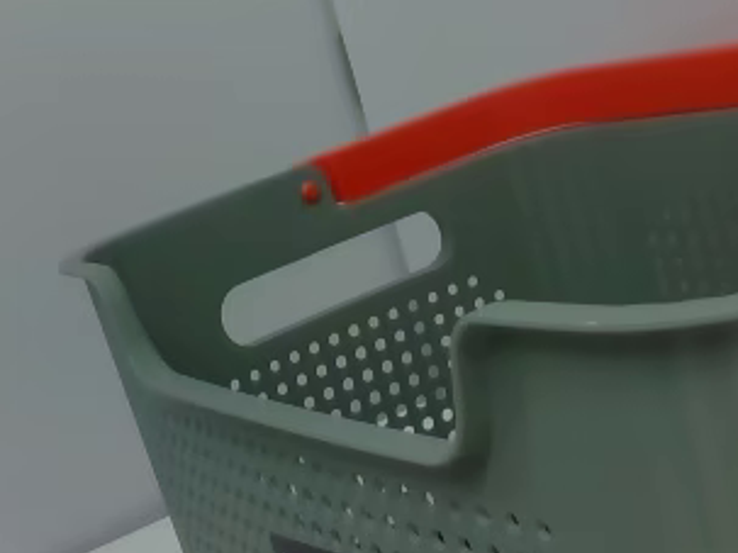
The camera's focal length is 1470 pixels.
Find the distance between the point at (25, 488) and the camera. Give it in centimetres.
81 centimetres

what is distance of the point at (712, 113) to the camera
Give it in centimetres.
59 centimetres

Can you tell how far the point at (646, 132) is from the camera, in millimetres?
621 millimetres

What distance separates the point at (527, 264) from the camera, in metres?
0.67 metres

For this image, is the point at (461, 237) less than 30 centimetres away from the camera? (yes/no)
No

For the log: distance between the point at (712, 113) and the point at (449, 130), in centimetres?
11 centimetres

